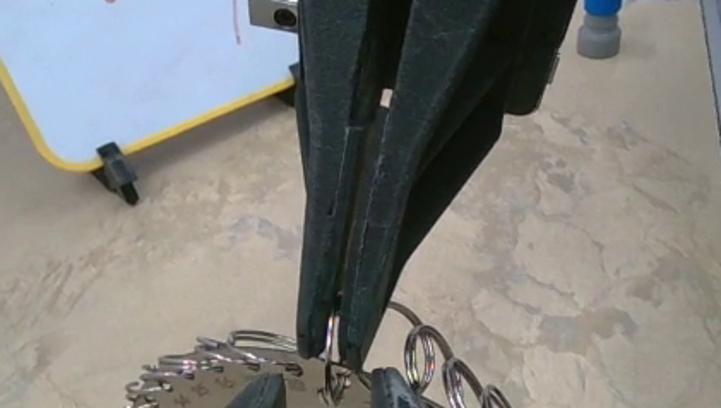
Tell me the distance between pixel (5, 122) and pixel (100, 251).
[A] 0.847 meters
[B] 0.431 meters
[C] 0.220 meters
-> [C]
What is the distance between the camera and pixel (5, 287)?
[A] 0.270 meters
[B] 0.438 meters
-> [B]
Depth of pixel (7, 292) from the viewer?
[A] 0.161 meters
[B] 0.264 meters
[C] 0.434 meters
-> [C]
